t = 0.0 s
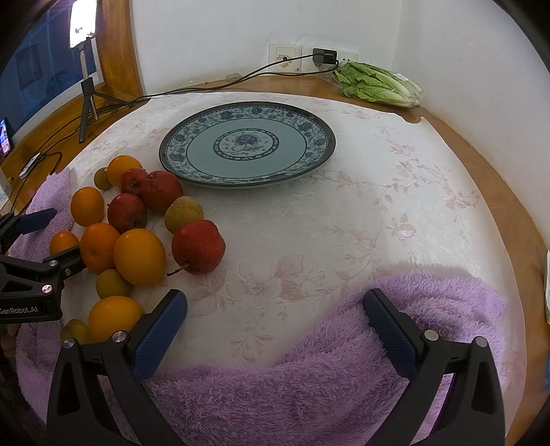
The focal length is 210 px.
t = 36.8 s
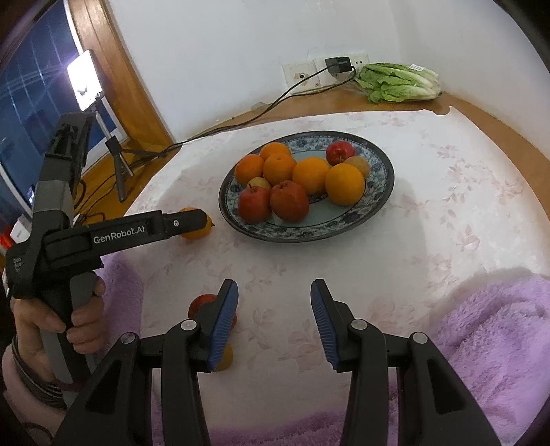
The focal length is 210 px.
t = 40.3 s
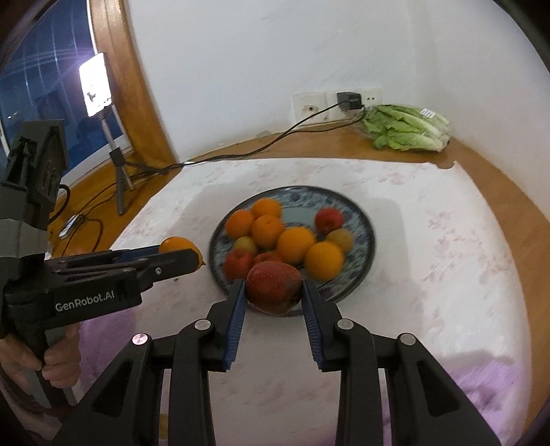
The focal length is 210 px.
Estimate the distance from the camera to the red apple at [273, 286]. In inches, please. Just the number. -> 4.2
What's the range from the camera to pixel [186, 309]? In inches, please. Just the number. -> 7.6
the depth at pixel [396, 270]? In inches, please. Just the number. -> 7.2
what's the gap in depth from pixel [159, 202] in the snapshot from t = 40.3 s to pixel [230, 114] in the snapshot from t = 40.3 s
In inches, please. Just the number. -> 3.9
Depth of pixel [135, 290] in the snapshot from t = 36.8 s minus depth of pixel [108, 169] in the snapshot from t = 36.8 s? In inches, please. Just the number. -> -10.6
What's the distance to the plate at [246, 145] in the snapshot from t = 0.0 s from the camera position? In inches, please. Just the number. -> 7.9
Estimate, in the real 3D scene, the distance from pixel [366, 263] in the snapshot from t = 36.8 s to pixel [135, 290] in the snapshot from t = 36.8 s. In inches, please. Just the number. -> 8.2
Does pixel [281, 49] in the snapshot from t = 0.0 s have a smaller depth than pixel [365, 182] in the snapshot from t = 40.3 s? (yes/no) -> no
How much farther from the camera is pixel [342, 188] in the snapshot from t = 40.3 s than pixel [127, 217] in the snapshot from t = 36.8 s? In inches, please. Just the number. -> 7.2
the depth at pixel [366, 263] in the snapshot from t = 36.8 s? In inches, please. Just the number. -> 5.6
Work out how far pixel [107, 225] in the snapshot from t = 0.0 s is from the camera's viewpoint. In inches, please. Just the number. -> 4.3
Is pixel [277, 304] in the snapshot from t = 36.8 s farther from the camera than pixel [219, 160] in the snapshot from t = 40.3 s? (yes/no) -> no
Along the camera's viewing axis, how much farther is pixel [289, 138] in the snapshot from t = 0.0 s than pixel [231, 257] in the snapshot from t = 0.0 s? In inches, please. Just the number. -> 3.1
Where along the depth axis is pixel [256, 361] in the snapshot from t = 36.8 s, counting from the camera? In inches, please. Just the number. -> 4.7
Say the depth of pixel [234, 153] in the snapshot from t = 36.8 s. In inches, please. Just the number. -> 12.2
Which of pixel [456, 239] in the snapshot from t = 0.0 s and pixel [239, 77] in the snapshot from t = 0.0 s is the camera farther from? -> pixel [239, 77] in the snapshot from t = 0.0 s
